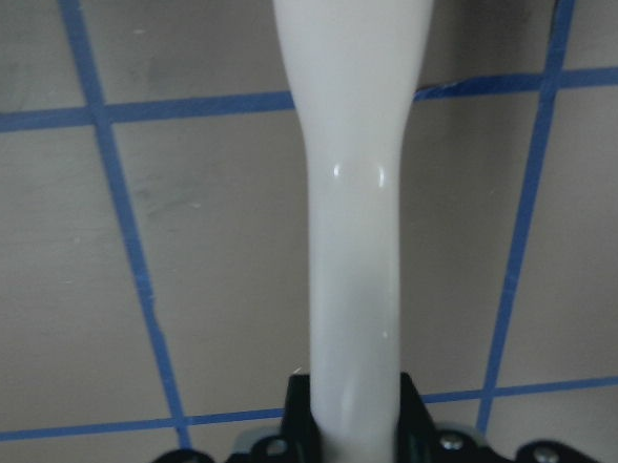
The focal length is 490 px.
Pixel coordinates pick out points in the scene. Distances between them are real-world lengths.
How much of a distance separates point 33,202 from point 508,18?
10.53 inches

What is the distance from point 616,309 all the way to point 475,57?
21.5 cm

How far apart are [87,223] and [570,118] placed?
0.275m

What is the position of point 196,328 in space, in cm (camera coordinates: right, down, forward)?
(-7.5, 6.4, 32.5)

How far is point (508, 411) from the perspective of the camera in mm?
388

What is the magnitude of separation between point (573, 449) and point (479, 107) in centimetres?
19.2

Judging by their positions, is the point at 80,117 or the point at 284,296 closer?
the point at 80,117

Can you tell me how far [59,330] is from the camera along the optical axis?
31.9 cm

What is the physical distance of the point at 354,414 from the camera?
0.133 m

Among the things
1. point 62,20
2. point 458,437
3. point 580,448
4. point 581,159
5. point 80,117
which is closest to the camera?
point 458,437

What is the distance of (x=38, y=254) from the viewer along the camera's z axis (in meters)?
0.289

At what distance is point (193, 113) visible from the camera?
25.2 cm

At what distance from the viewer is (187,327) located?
32.4 centimetres

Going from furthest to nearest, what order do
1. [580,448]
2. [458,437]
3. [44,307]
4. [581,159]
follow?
1. [580,448]
2. [44,307]
3. [581,159]
4. [458,437]

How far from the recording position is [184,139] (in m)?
0.259

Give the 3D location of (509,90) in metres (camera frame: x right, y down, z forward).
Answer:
(0.105, -0.074, 0.253)

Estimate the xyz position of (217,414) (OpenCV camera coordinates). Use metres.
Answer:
(-0.069, 0.138, 0.369)

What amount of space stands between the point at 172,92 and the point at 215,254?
99mm

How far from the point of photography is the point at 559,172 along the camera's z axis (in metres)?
0.280

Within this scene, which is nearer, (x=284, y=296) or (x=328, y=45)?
(x=328, y=45)

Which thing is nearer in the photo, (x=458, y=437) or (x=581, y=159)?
(x=458, y=437)

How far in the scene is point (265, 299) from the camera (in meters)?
0.317

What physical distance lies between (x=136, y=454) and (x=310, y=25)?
14.84 inches
